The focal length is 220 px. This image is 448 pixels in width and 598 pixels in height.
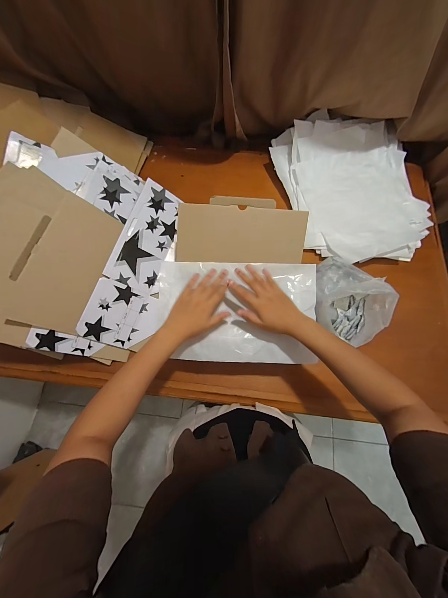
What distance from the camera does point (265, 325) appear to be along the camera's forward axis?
0.409 metres

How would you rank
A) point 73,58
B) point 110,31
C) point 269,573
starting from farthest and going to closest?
point 73,58
point 110,31
point 269,573

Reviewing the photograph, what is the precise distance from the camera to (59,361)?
21.55 inches

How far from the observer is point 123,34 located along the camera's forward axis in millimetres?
540

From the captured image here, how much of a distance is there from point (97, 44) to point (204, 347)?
0.814 m

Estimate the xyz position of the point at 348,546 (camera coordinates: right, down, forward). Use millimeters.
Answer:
(96, 190, 168)

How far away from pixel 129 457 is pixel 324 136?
154.4 cm

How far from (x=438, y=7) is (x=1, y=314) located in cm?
101.0

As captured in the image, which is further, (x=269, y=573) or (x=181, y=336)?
(x=181, y=336)

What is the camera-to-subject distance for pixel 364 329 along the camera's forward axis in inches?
19.81

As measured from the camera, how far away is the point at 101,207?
1.634 feet

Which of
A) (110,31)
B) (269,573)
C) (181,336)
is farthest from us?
(110,31)

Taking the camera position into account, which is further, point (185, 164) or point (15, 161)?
point (185, 164)

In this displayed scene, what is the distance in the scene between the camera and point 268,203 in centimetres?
45.7

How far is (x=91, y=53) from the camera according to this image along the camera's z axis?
0.584m

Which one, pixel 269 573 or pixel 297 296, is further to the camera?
pixel 297 296

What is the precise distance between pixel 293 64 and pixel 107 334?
2.571 ft

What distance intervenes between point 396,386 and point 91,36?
99.8 centimetres

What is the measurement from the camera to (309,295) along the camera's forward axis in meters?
0.484

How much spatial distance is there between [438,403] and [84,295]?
34.60 inches

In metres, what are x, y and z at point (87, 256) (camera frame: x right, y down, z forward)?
(-0.319, -0.099, 0.510)

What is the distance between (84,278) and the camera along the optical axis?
0.524m

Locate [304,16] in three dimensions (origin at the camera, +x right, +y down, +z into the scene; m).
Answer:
(0.166, -0.580, 0.450)
